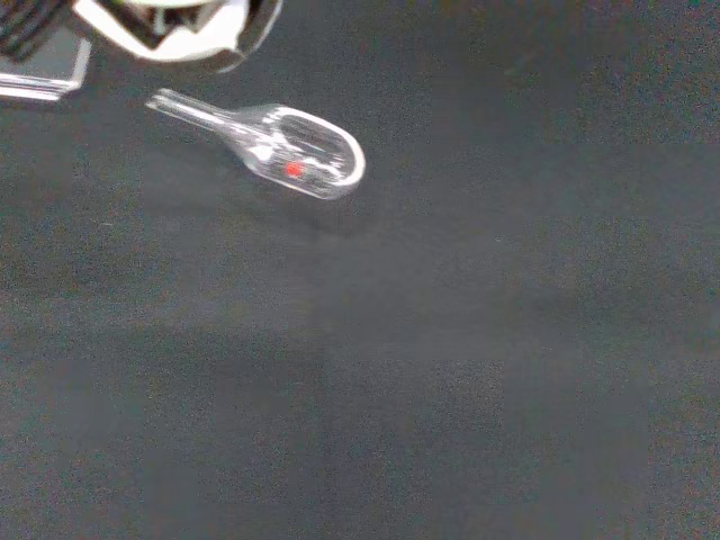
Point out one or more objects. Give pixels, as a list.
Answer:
- small clear glass scoop (298,152)

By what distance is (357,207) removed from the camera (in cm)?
34.2

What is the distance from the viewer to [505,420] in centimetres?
30.0

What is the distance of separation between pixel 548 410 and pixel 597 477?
3.4cm

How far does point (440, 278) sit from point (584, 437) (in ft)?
0.313

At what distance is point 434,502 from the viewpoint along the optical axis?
27.7cm

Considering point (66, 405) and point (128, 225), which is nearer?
point (66, 405)

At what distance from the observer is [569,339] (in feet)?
1.074

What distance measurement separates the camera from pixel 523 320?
327 mm

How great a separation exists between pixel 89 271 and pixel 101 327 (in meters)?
0.028

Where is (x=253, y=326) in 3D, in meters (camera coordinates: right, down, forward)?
(-0.048, 0.024, 0.300)

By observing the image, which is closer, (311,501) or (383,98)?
(311,501)

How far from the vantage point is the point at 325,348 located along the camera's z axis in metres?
0.301

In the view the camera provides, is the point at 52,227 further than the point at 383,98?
No

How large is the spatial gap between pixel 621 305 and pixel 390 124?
0.499ft

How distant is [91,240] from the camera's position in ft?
1.008

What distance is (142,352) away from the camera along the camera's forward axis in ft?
0.937

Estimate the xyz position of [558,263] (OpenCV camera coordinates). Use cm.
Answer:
(9.9, -0.4, 34.8)
